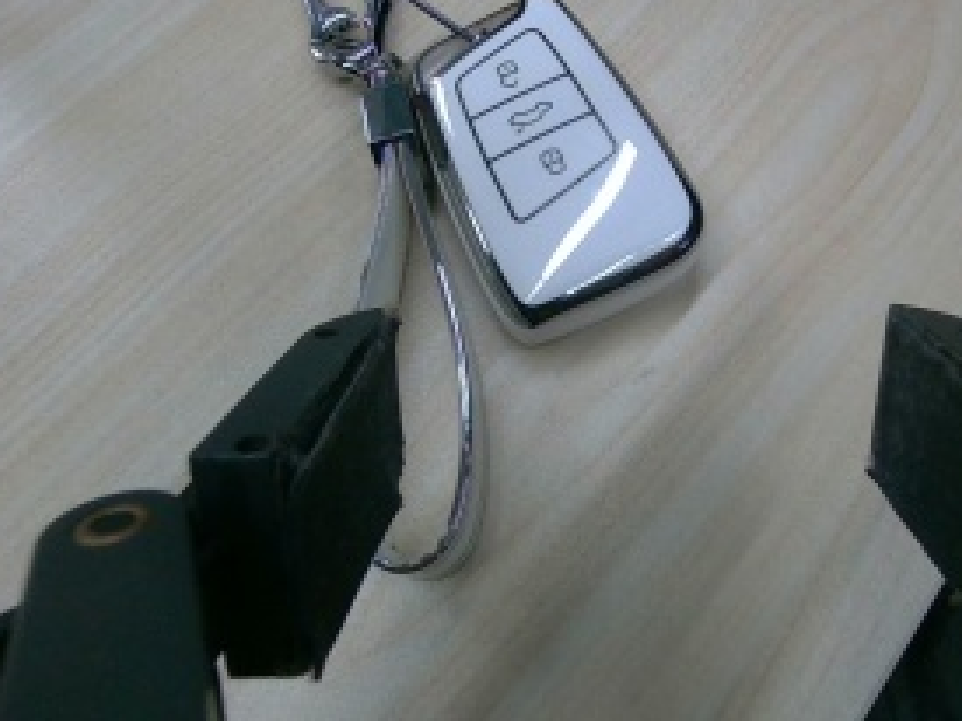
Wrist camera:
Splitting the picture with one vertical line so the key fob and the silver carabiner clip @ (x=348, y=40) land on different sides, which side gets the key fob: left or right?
Right

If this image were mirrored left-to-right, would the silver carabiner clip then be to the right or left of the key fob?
Right

